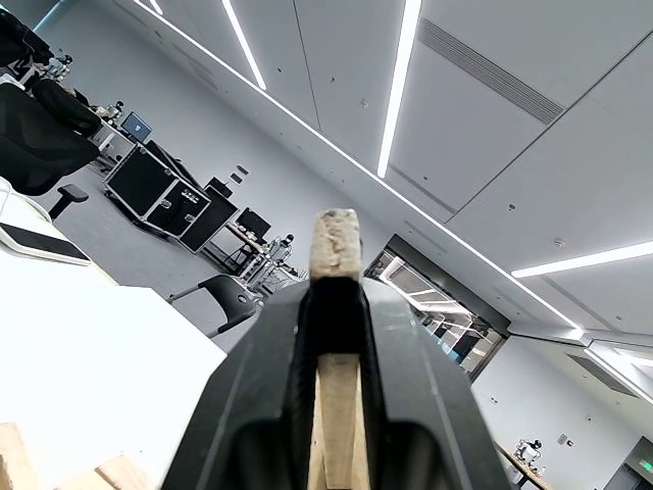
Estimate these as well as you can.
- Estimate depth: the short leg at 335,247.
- approx. 0.081 m
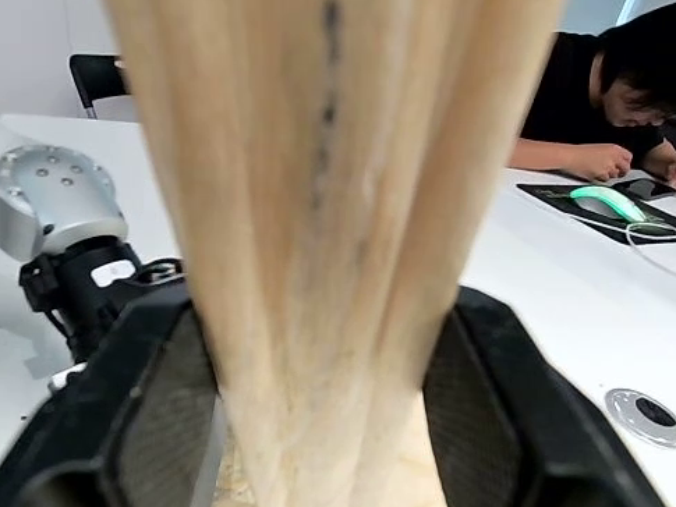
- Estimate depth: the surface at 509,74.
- approx. 0.055 m
